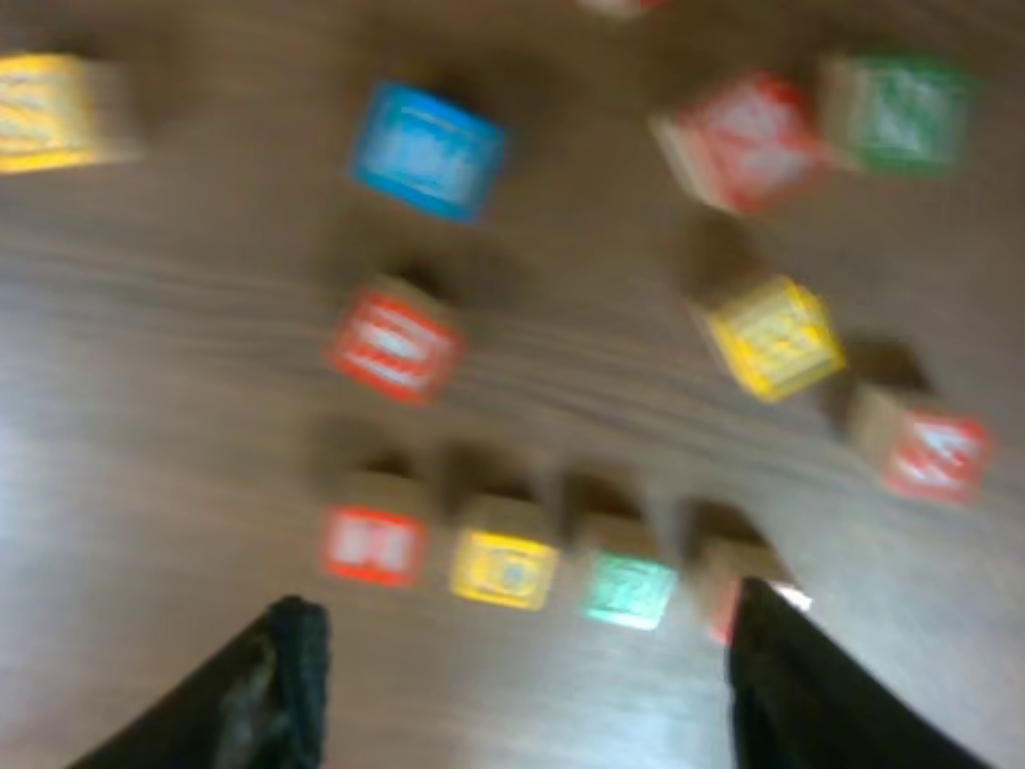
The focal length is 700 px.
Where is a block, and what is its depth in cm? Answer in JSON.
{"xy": [37, 107], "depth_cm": 20.1}
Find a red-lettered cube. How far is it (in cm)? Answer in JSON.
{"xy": [923, 447], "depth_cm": 24.8}
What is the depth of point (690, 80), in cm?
23.1
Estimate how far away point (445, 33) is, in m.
0.224
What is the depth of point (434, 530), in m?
0.291
